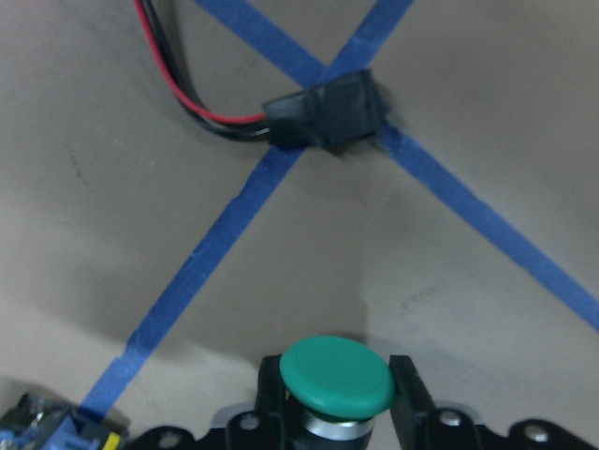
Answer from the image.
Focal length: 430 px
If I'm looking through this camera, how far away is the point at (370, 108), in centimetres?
14 cm
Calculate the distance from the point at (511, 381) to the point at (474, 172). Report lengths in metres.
0.09 m
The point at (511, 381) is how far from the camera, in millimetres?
187 mm
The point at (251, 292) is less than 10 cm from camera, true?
No
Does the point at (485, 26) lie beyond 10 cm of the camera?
Yes
